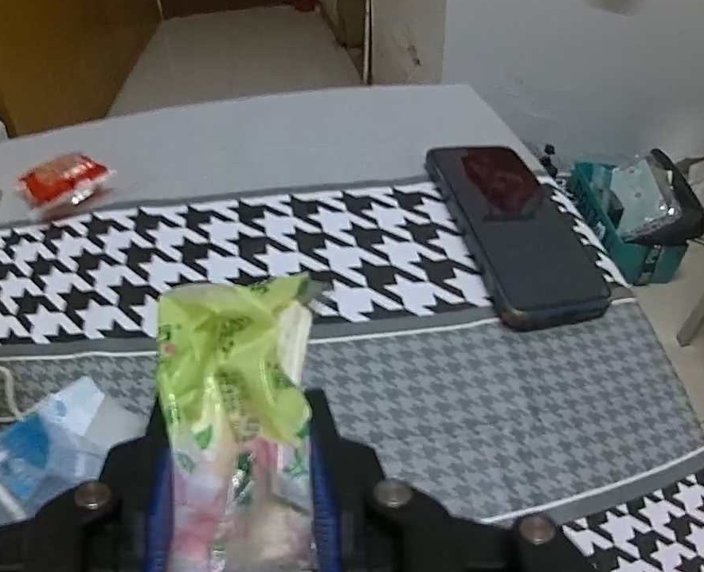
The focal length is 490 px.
Is the point at x=8, y=263 out past 40 centimetres from the camera?
=> No.
How far does the point at x=475, y=470 lie from the point of view of this shot?
=> 20.3 centimetres.
The point at x=491, y=418 and the point at x=123, y=304: which one is nearer to the camera?
=> The point at x=491, y=418.
